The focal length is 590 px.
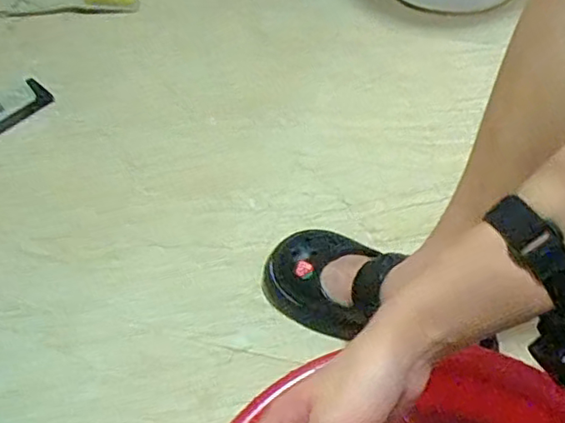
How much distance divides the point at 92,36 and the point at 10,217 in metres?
0.403

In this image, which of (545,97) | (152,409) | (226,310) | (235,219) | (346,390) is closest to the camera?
(346,390)

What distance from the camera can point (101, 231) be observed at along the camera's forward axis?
2.395 feet

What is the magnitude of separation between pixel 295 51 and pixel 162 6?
26.6 cm

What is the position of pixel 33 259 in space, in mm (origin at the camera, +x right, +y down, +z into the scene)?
(-294, 57, 705)

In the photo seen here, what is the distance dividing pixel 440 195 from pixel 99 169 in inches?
17.73

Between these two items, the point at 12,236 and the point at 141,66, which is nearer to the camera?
the point at 12,236

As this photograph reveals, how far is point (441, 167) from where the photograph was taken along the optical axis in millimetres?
772

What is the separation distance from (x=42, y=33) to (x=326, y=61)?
479mm

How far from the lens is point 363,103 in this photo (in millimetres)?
857

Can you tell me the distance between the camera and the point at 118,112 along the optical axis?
857 millimetres

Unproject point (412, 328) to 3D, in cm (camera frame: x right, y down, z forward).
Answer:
(7.4, 6.7, 33.3)

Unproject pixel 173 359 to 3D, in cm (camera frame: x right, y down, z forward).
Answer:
(-11.5, 15.7, 62.4)

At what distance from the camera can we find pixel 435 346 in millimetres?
334

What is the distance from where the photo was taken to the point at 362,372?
0.328 meters

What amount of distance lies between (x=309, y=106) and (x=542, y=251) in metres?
0.571

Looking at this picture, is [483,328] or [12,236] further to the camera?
[12,236]

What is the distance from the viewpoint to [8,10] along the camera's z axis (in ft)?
3.314

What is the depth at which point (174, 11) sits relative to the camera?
1.023 m

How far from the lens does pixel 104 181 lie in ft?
2.575

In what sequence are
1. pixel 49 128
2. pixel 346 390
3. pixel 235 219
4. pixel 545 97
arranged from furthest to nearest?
pixel 49 128 > pixel 235 219 > pixel 545 97 > pixel 346 390

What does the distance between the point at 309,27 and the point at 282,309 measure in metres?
0.499

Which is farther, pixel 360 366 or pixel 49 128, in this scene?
pixel 49 128
